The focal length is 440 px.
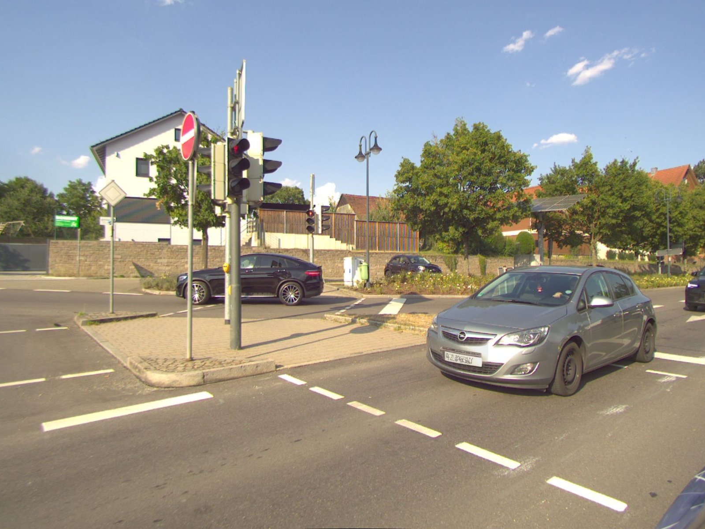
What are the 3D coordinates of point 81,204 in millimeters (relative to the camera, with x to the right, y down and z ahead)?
(-46507, -9911, 75592)

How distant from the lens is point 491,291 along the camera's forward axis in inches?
256

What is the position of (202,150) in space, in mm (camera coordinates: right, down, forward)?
(-2447, -1782, 7158)

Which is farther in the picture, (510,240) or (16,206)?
(16,206)

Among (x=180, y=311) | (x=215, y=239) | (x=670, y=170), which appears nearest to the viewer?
(x=180, y=311)

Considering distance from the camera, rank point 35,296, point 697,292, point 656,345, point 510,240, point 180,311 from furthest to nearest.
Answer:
point 510,240 → point 35,296 → point 697,292 → point 180,311 → point 656,345

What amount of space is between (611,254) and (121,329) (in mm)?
55017

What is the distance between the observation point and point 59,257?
26.4m

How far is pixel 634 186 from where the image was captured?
24.5m

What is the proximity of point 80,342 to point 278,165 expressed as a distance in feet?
14.6

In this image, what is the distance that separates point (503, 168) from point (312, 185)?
9265 millimetres

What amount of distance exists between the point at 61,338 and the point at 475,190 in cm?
1678

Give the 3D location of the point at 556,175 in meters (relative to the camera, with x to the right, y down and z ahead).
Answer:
(12.89, -5.38, 27.37)

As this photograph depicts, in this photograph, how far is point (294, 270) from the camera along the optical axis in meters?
13.5

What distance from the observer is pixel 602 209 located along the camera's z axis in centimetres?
2545

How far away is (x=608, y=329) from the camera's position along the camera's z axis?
5.50 metres

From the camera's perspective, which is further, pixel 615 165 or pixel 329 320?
pixel 615 165

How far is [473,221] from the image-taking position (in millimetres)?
22036

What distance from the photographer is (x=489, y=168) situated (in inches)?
794

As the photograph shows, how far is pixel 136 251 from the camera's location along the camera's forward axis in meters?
28.0

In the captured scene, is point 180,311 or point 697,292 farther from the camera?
point 697,292

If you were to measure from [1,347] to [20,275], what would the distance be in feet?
68.7

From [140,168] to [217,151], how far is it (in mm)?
29212
